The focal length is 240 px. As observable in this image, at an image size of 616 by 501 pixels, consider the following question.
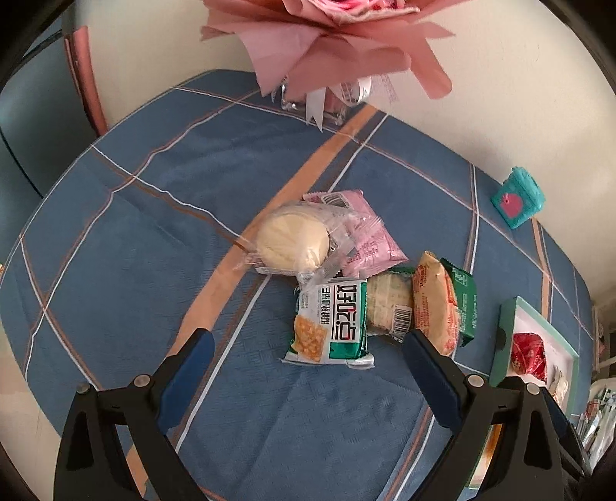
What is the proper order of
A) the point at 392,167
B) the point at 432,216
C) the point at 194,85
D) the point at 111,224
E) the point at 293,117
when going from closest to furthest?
the point at 111,224 < the point at 432,216 < the point at 392,167 < the point at 293,117 < the point at 194,85

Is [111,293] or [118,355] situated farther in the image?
[111,293]

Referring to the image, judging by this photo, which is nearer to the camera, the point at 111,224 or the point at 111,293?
the point at 111,293

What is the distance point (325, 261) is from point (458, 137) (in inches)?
16.21

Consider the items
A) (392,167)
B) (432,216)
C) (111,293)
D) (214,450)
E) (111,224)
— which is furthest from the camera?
(392,167)

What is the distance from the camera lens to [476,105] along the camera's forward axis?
0.269 m

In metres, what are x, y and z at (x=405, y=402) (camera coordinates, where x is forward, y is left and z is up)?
(0.173, -0.089, -0.123)

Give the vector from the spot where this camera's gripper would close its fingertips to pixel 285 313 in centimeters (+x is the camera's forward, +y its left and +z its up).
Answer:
(6.4, 1.7, -0.6)

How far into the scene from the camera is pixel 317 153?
282 mm

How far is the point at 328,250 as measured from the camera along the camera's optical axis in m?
0.169

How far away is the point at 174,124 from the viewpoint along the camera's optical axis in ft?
0.944

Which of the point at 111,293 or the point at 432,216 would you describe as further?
the point at 432,216

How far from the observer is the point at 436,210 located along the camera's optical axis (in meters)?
0.271

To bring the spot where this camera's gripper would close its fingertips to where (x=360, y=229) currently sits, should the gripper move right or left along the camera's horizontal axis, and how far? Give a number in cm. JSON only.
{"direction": "right", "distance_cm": 4.3}

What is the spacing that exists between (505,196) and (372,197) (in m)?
0.267

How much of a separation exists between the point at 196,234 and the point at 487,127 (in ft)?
1.661

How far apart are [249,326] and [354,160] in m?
0.238

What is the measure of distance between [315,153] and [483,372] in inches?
13.30

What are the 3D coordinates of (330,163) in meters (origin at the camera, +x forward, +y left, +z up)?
(0.276, -0.030, 0.126)

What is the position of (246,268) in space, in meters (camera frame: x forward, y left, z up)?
(0.206, 0.054, -0.003)

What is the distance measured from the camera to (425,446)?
0.153m

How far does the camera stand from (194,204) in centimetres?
22.5

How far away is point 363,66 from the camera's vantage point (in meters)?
0.171

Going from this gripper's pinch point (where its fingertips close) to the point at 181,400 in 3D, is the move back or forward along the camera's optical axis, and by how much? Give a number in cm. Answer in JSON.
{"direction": "back", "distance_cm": 6.4}

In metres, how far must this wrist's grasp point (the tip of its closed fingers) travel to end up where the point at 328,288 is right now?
0.051

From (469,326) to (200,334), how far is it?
8.93 inches

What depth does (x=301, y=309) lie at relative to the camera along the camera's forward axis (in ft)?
0.573
